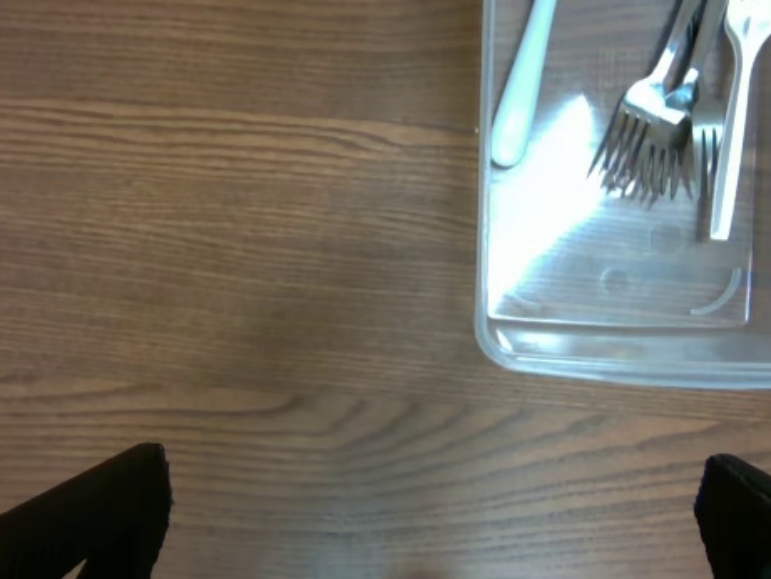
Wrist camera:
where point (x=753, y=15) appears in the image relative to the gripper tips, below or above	Above.
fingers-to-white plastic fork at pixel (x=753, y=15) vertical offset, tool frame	Up 2.9 in.
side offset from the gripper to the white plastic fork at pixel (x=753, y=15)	Right 7.1 in.
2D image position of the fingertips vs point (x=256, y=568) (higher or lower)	Higher.
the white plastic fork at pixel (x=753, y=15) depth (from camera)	12.1 in.
